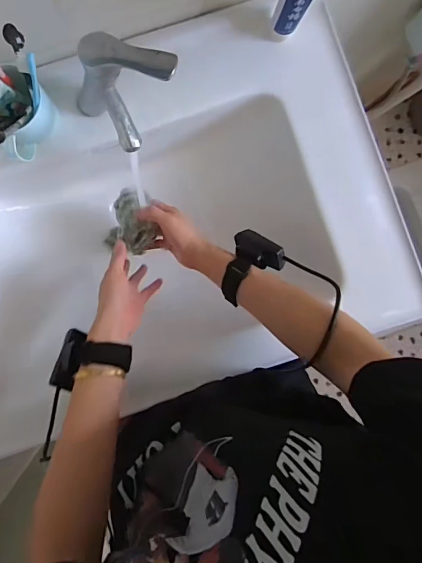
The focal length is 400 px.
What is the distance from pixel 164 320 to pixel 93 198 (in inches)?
9.52

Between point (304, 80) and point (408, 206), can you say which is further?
point (408, 206)

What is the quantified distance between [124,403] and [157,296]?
0.17 metres

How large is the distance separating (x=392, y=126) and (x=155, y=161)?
1.07 meters

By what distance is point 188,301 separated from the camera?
700 millimetres

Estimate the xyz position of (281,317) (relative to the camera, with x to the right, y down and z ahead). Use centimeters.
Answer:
(7.9, 3.8, 49.1)

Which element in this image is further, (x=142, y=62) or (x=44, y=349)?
(x=44, y=349)

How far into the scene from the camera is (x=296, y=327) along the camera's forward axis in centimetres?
48.3

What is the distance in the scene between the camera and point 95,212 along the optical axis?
26.57 inches

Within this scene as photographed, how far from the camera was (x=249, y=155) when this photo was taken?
0.62 metres

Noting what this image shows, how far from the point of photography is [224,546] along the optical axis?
10.64 inches

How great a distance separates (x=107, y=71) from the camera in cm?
40.0

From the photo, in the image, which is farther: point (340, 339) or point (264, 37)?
point (264, 37)

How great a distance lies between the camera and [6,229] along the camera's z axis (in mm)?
588

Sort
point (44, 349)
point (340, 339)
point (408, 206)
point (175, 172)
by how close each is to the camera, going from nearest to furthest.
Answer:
point (340, 339) < point (44, 349) < point (175, 172) < point (408, 206)

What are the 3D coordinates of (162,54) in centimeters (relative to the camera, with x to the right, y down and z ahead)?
(-4.9, -22.7, 37.1)

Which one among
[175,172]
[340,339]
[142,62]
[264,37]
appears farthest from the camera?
[175,172]

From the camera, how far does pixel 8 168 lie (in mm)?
573

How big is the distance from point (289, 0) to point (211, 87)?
0.16 m

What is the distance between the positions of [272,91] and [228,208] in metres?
0.20

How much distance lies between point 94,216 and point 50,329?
0.20 meters

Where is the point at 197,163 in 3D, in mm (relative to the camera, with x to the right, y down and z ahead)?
(-25, -203, 665)

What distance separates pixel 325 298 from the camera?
531 millimetres
